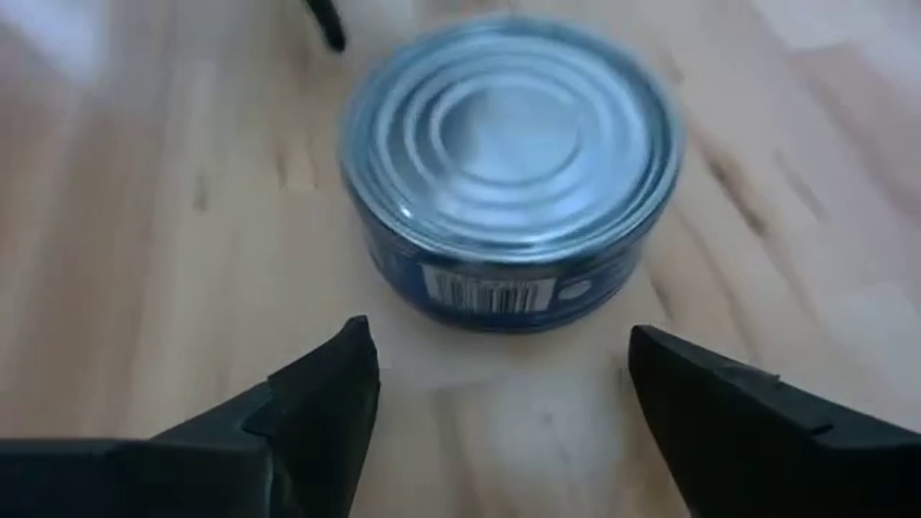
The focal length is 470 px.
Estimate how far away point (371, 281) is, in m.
0.130
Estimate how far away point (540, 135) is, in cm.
10.6
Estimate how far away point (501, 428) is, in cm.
10.9
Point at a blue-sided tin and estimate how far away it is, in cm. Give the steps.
Location: (510, 137)
Edge pixels: (366, 222), (675, 119)
Apparent size = sqrt((675 - 366)^2 + (222 - 119)^2) = 326 px
Physical size: about 7.3 cm
Depth = focal length * physical size / apparent size = 470 * 7.3 / 326 = 10.5 cm
